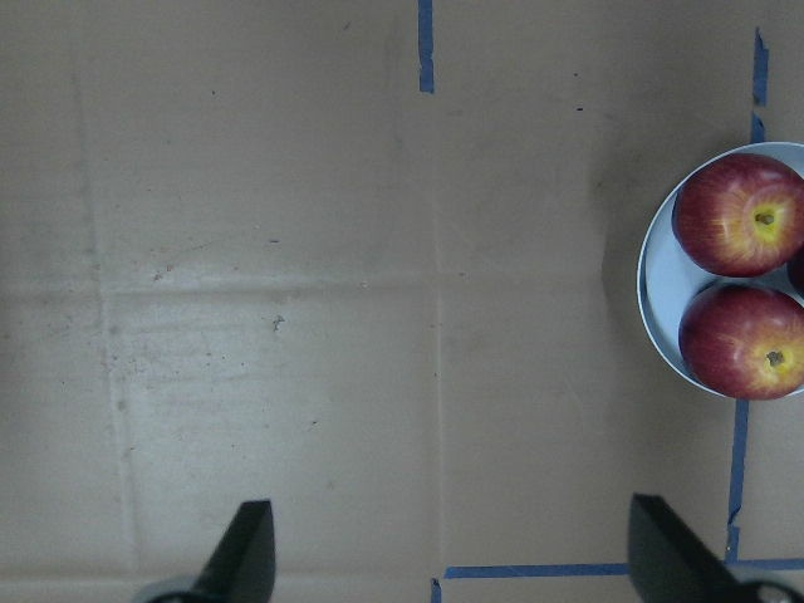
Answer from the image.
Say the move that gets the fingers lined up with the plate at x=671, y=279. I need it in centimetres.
right 17.6, up 4.8
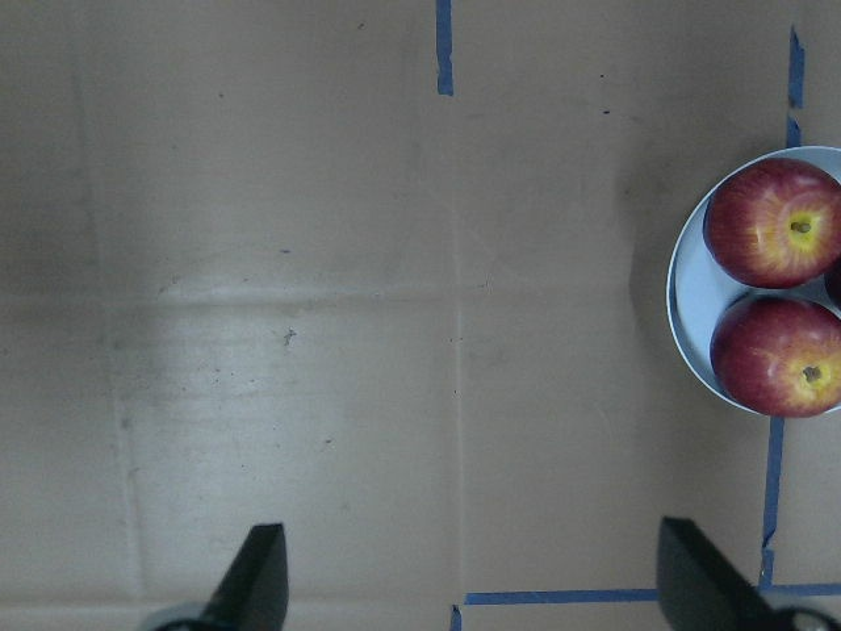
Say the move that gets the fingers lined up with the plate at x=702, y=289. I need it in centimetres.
right 17.5, up 5.0
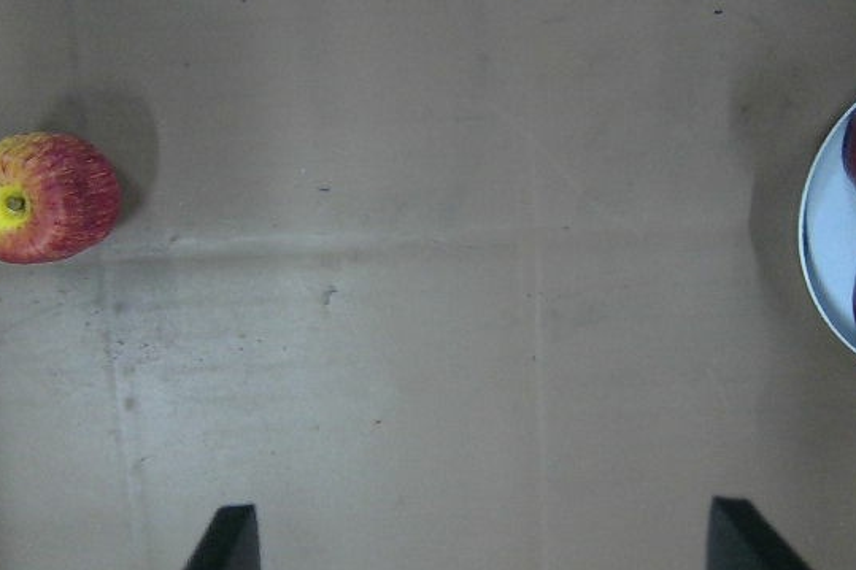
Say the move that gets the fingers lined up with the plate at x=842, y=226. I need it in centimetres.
right 21.6, up 4.9
